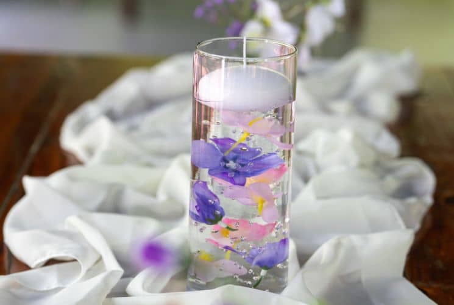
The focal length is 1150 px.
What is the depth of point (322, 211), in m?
1.126
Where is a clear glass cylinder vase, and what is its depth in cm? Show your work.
Pixel: (241, 163)
Endpoints: (237, 284), (244, 37)
Size in pixels = √((244 − 237)² + (284 − 37)²) = 247 px
Physical size ≈ 20.2 cm
Depth = focal length × physical size / size in pixels = 1150 × 20.2 / 247 = 94.0 cm
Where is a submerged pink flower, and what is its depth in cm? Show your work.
Pixel: (257, 126)
Endpoints: (222, 112), (292, 145)
Size in pixels = √((292 − 222)² + (145 − 112)²) = 77 px
Physical size ≈ 6.2 cm
Depth = focal length × physical size / size in pixels = 1150 × 6.2 / 77 = 92.6 cm
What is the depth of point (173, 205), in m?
1.158
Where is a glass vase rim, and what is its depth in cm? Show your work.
Pixel: (247, 59)
Endpoints: (196, 48), (297, 50)
Size in pixels = √((297 − 196)² + (50 − 48)²) = 101 px
Physical size ≈ 8.3 cm
Depth = focal length × physical size / size in pixels = 1150 × 8.3 / 101 = 94.5 cm
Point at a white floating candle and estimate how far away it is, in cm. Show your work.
Pixel: (245, 88)
Endpoints: (198, 88), (291, 89)
Size in pixels = √((291 − 198)² + (89 − 88)²) = 93 px
Physical size ≈ 7.5 cm
Depth = focal length × physical size / size in pixels = 1150 × 7.5 / 93 = 92.7 cm
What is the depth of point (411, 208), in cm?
118.7
